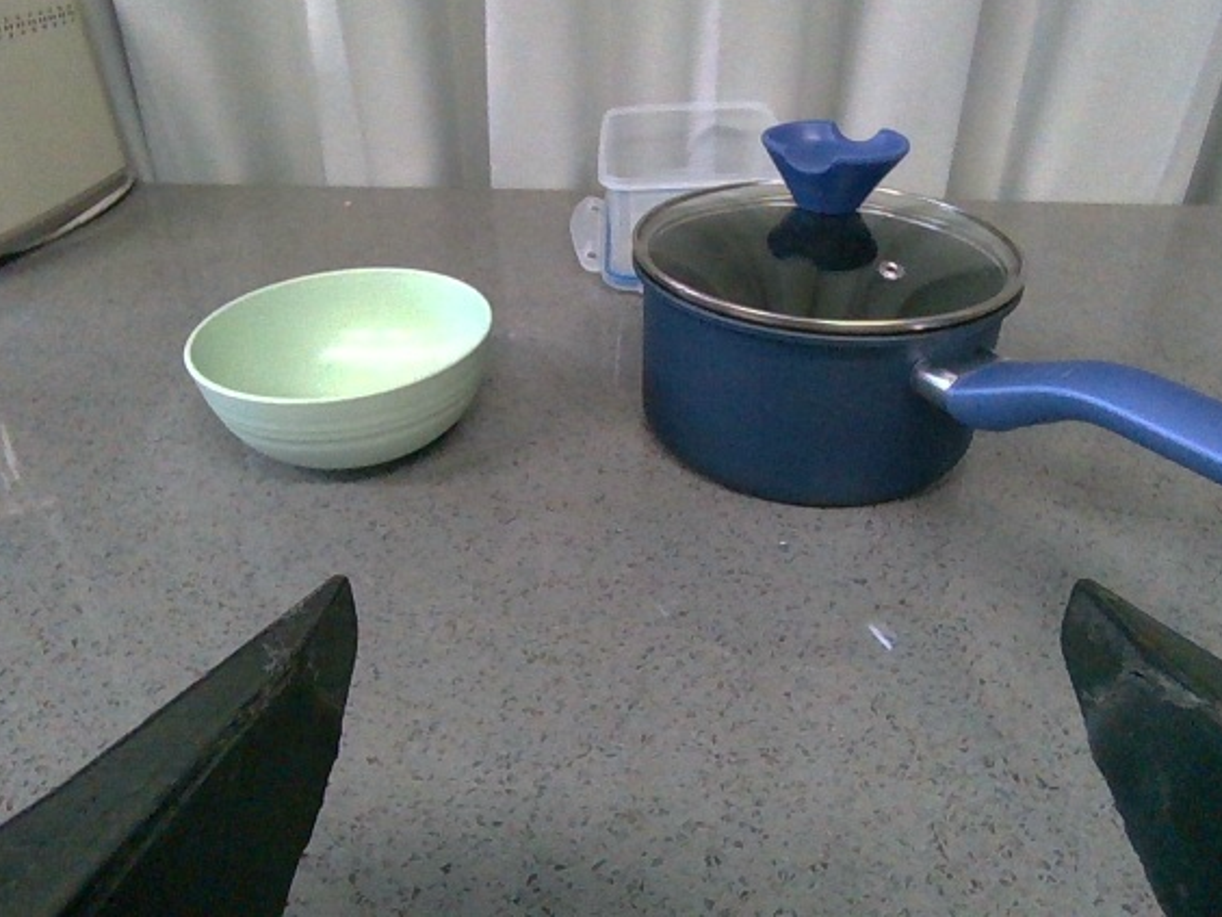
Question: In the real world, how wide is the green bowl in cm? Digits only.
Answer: 12.2

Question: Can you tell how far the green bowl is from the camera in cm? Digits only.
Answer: 43.8

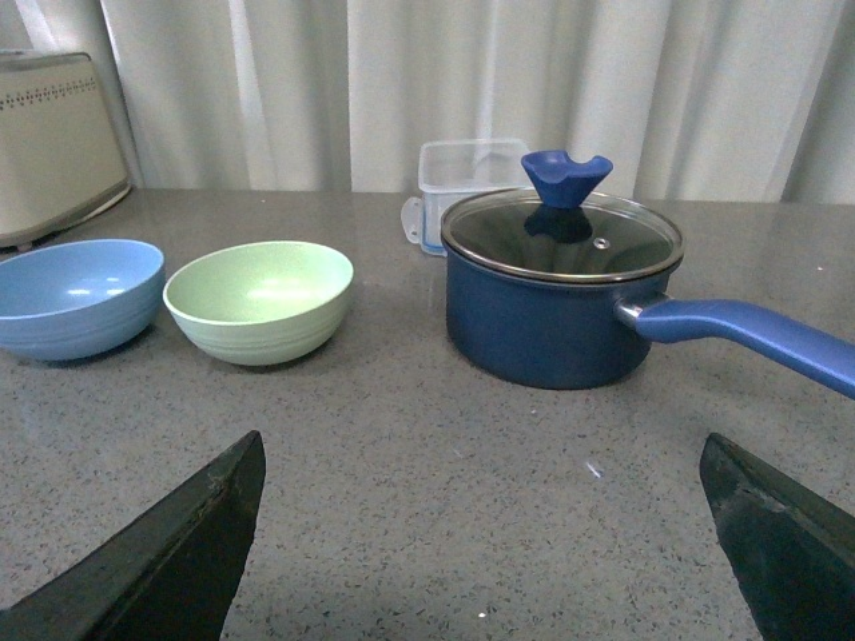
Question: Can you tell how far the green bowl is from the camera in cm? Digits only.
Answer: 43.6

